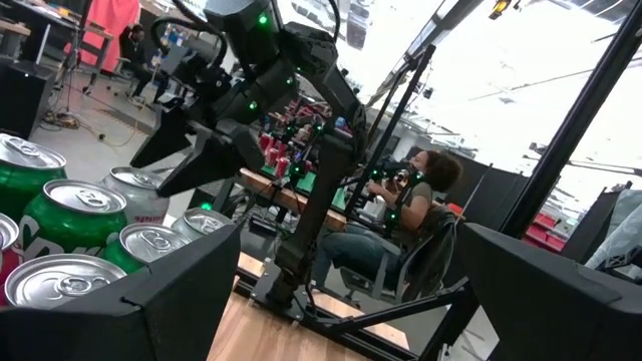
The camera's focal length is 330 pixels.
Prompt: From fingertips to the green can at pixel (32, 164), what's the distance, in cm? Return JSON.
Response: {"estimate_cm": 28.0}

